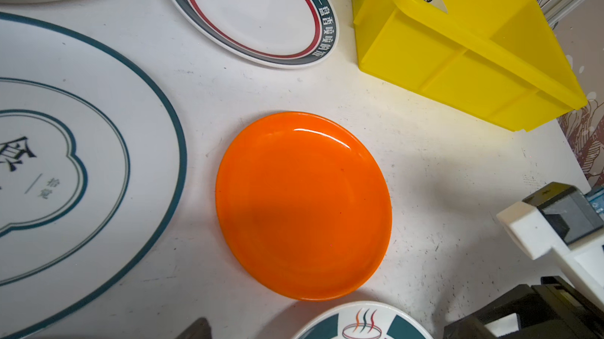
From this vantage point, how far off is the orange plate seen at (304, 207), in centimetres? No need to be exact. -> 21
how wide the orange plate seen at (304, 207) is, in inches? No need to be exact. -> 6
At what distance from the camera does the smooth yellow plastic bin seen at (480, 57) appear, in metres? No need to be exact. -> 0.30
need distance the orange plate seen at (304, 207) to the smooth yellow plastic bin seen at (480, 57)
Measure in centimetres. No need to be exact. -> 27
